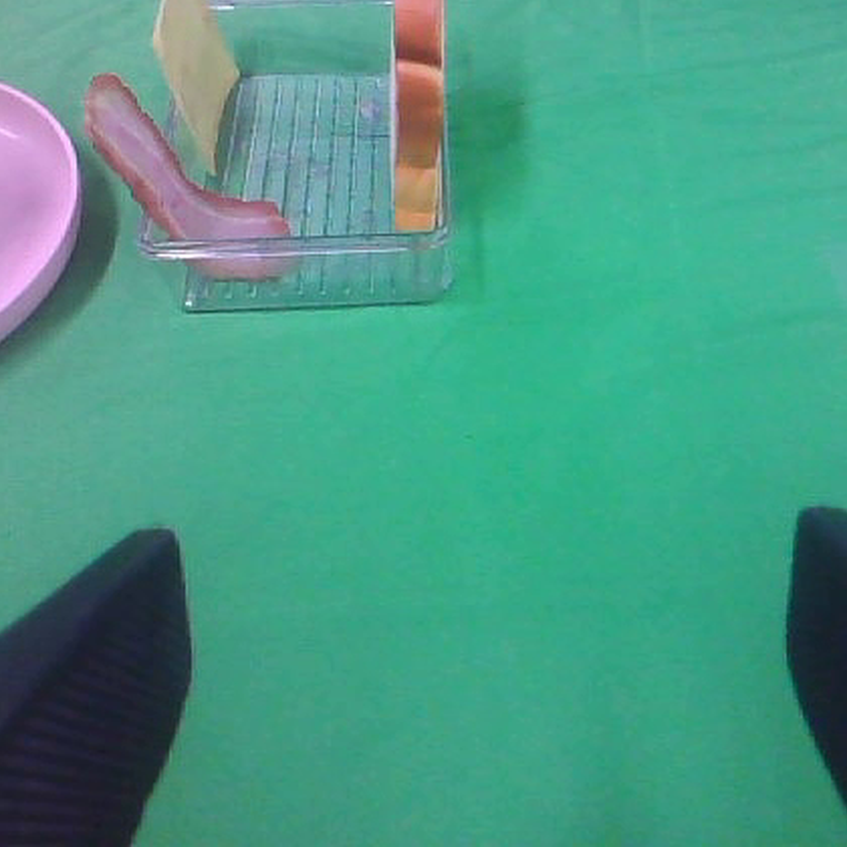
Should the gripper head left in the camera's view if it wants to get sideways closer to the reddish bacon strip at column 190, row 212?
yes
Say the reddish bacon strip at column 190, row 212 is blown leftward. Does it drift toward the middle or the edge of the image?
the edge
